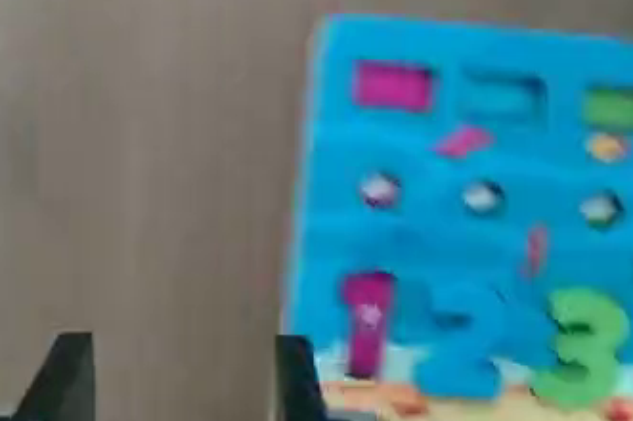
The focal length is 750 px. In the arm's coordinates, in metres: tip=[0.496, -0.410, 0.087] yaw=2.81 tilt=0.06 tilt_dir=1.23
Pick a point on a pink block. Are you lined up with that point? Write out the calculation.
Pink block: pixel (381, 83)
Going straight down, the gripper lands at: (205, 234)
Offset right in the image: about 0.055 m
Offset up in the image: about 0.051 m
Image right, in the arm's axes = (cos(yaw), sin(yaw)) = (cos(2.81), sin(2.81)) = (-0.946, 0.326)
Image up, in the arm's axes = (-sin(yaw), cos(yaw)) = (-0.326, -0.946)
Move = offset right * image right + offset up * image up = 0.055 * (-0.946, 0.326) + 0.051 * (-0.326, -0.946) = (-0.069, -0.030) m
Goal = tip + move = (0.496, -0.410) + (-0.069, -0.030) = (0.427, -0.440) m
Distance to move = sqrt((-0.069)^2 + (-0.030)^2) = 0.075 m
Lined up (within 0.02 m)? 0.075 >= 0.02, so no
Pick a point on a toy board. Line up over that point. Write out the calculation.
Toy board: pixel (563, 249)
Going straight down, the gripper lands at: (205, 234)
Offset right in the image: about 0.115 m
Offset up in the image: about -0.003 m
Image right, in the arm's axes = (cos(yaw), sin(yaw)) = (cos(2.81), sin(2.81)) = (-0.946, 0.326)
Image up, in the arm's axes = (-sin(yaw), cos(yaw)) = (-0.326, -0.946)
Move = offset right * image right + offset up * image up = 0.115 * (-0.946, 0.326) + (-0.003) * (-0.326, -0.946) = (-0.108, 0.040) m
Goal = tip + move = (0.496, -0.410) + (-0.108, 0.040) = (0.388, -0.370) m
Distance to move = sqrt((-0.108)^2 + 0.040^2) = 0.115 m
Already lined up (within 0.02 m)? 0.115 >= 0.02, so no
